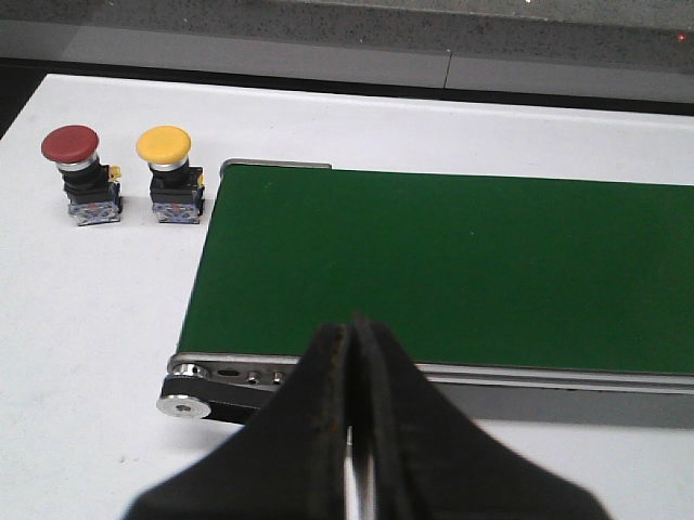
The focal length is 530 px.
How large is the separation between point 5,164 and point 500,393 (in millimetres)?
448

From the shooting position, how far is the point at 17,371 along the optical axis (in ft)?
1.139

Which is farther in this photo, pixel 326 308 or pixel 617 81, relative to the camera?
pixel 617 81

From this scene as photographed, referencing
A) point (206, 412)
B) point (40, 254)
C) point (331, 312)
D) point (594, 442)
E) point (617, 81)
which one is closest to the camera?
point (206, 412)

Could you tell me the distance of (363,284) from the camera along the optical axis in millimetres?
324

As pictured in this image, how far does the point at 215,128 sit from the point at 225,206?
179 mm

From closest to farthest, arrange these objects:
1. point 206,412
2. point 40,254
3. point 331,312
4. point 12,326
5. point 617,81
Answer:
point 206,412
point 331,312
point 12,326
point 40,254
point 617,81

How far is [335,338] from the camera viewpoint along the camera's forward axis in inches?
4.19

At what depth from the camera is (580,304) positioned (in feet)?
1.050

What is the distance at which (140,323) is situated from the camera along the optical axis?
0.374 m

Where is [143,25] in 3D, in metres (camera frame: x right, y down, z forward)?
(-0.196, -0.202, 0.514)

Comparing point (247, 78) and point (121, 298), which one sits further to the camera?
point (247, 78)

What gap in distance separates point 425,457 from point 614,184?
1.233ft

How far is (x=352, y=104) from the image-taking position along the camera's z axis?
54.5cm

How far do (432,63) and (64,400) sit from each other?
425 mm

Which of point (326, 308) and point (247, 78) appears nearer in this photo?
point (326, 308)

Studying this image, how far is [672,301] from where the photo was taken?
32.3cm

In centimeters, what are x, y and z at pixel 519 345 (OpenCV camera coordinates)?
(9.7, 6.1, 30.1)

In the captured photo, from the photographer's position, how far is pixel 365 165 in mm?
488

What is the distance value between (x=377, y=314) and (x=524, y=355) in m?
0.084

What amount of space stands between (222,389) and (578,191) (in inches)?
10.84

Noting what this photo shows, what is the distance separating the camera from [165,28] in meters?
0.514

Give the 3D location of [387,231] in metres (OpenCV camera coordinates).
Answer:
(0.026, -0.003, 0.351)
